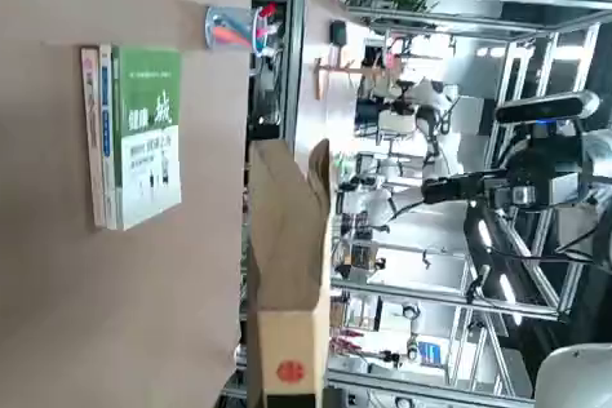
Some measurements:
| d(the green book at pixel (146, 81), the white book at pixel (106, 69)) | 7.1 cm. |
